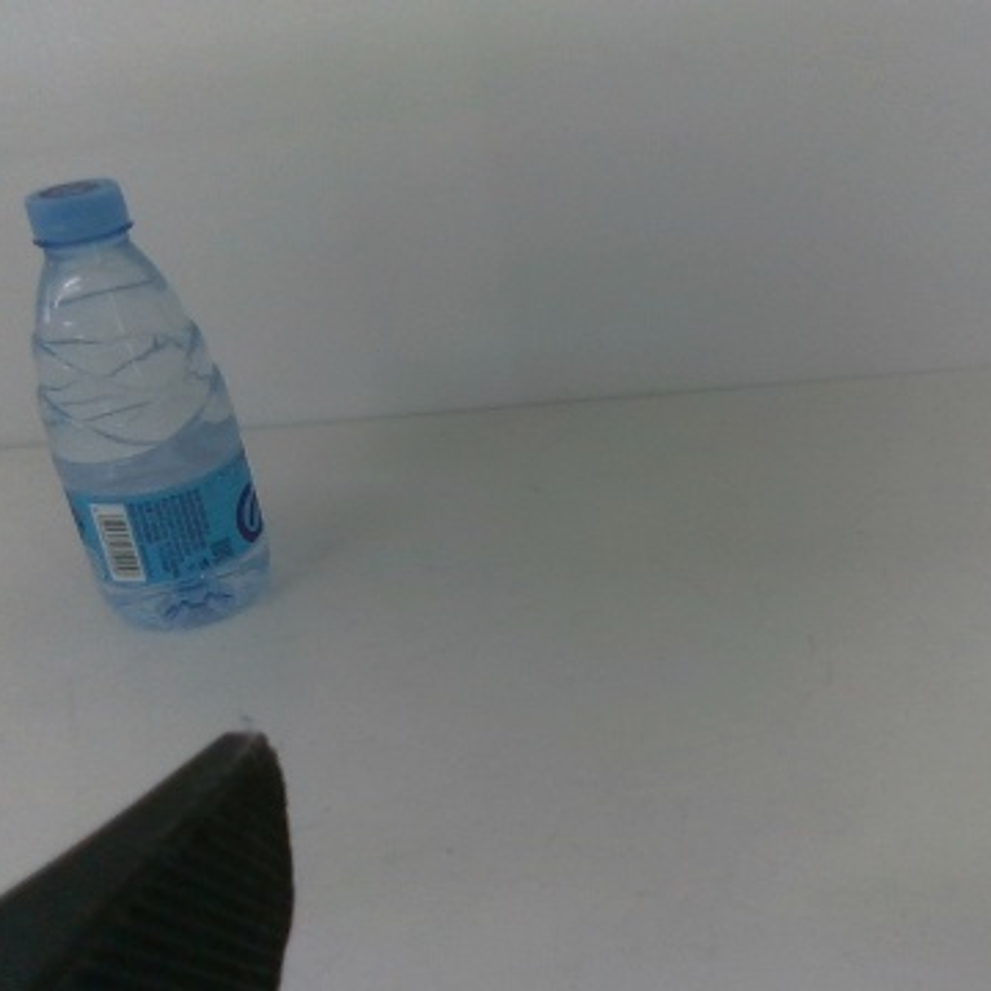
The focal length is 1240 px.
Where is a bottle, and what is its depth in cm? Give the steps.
Pixel: (133, 389)
Endpoints: (59, 184), (205, 620)
Apparent size = √((205 - 59)² + (620 - 184)²) = 460 px
Actual size ≈ 16.5 cm
Distance from the camera = focal length · actual size / apparent size = 1240 · 16.5 / 460 = 44.5 cm
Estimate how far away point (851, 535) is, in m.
0.50
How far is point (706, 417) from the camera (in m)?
0.61
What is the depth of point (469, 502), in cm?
55.5
